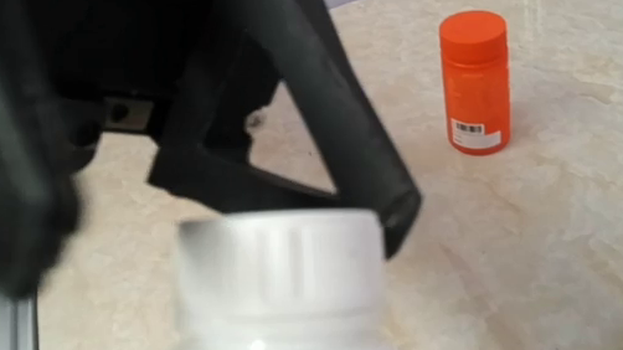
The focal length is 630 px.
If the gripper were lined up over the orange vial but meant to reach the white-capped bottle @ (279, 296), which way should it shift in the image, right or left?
Left.
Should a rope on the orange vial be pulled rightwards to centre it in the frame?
No.
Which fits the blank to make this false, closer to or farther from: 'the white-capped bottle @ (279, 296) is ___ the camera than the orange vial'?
Farther from.
